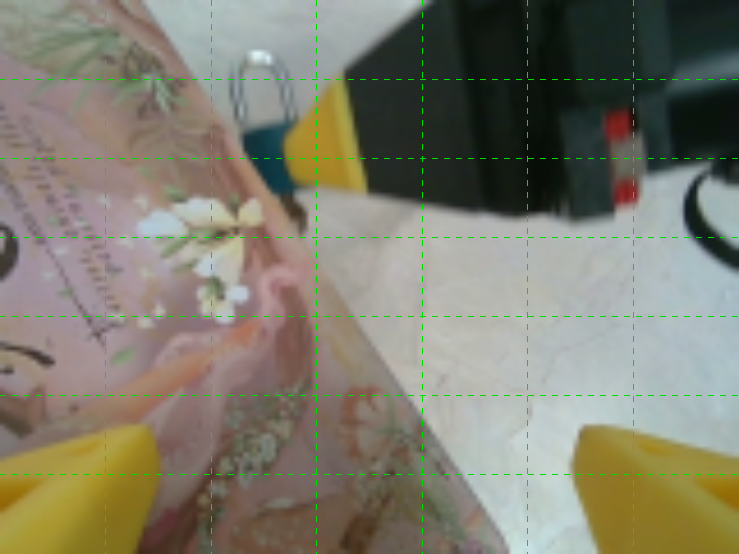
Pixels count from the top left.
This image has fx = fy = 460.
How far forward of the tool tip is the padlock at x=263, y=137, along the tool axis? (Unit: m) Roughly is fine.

0.09 meters

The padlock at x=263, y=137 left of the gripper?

Yes

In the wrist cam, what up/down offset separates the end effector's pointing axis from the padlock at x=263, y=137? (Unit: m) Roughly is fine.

Up by 0.05 meters

